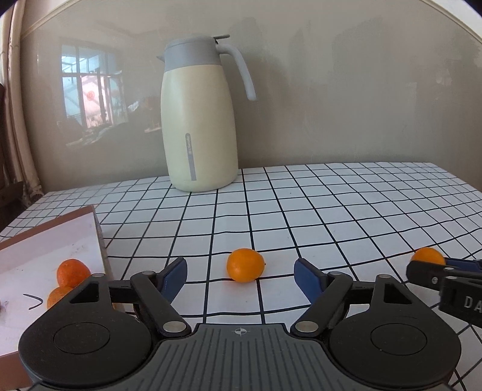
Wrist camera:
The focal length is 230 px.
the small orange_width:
3.5 cm
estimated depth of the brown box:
22.5 cm
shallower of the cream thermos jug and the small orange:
the small orange
